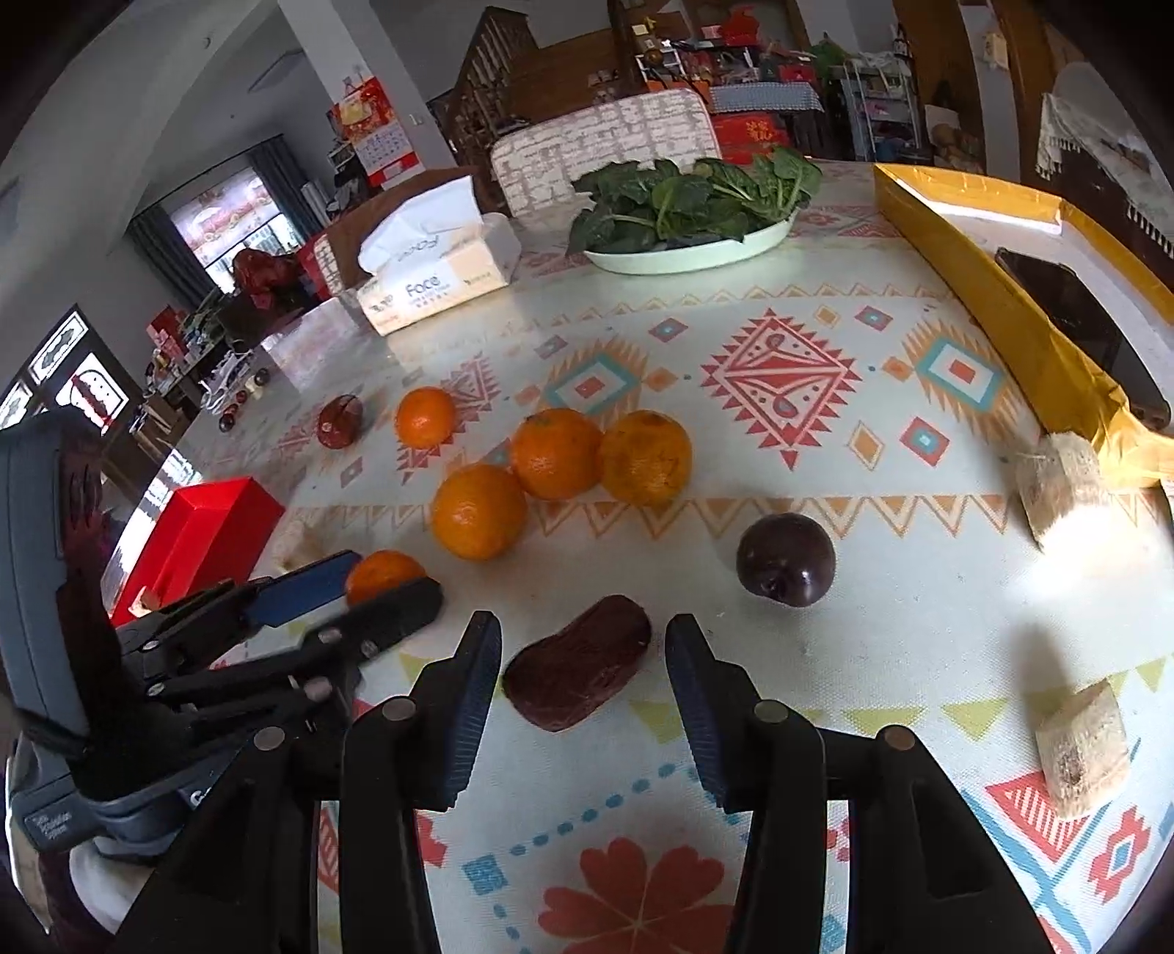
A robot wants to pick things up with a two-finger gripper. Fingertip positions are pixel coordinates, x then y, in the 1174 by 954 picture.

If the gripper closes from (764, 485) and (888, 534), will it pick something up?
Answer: No

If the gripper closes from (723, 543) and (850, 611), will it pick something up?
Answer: Yes

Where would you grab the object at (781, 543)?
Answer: [[751, 636], [815, 517]]

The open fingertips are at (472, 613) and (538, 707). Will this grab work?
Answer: No

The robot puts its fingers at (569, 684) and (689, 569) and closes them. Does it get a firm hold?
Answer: No

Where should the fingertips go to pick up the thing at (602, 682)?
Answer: [[550, 625], [646, 720]]

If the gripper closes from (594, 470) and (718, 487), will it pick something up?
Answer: Yes

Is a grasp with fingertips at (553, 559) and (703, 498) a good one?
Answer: No

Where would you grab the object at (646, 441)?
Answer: [[580, 505], [724, 456]]

